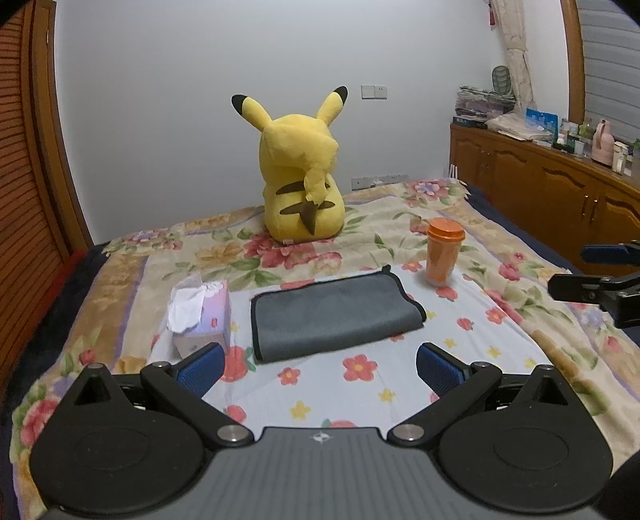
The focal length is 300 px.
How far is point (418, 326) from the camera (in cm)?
50.4
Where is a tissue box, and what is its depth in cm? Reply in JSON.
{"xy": [214, 327], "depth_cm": 45.5}
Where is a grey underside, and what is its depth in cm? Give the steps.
Pixel: (345, 313)
Endpoints: (257, 330), (408, 301)
Apparent size = sqrt((408 - 257)^2 + (330 - 301)^2) = 154 px
Real size: about 28.3 cm
Distance = focal length * real size / apparent size = 300 * 28.3 / 154 = 55.1 cm
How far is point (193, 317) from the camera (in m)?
0.464
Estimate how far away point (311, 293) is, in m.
0.600
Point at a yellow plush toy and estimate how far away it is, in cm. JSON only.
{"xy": [299, 149], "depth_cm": 69.7}
